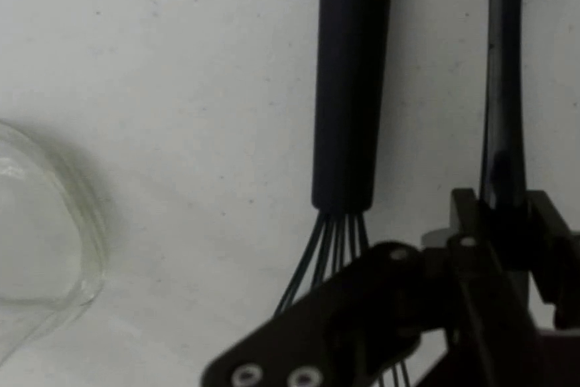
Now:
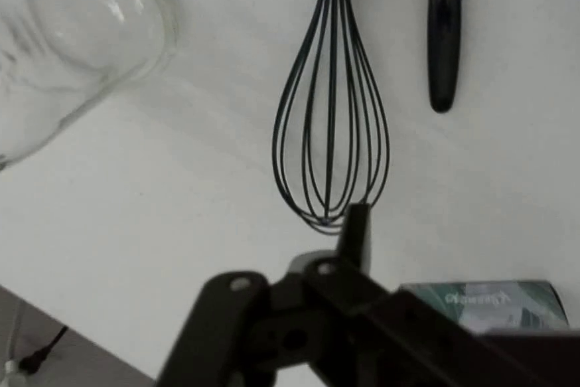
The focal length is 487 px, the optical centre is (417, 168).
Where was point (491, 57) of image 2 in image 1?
hidden
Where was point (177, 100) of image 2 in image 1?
[104, 341]
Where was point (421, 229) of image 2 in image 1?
out of view
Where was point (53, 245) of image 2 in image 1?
out of view
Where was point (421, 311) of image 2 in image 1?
on the gripper
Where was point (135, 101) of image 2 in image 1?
[42, 343]
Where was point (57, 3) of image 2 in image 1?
out of view
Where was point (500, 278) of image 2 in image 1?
out of view
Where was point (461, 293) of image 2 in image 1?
out of view
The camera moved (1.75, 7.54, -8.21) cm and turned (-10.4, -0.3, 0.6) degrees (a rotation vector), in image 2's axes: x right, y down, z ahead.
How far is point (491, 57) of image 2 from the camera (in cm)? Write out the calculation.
In image 1: hidden, so can't triangulate
Depth ≈ 28.6 cm
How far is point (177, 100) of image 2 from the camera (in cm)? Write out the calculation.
In image 1: (104, 341)
Lens distortion: small
Without the rotation = (104, 341) rotated by (10.4, 0.3, -0.6) degrees = (123, 249)
Shift in y = 249 − 100 = 149 px
Pixels from centre = 249 − 168 = 81 px
Depth = (focal length × move down − pixels from centre × move ahead) / shift = (487 × 7.54 − 81 × (-8.21)) / 149 = (3671.98 − (-665.01)) / 149 = 4336.99 / 149 = 29.1 cm
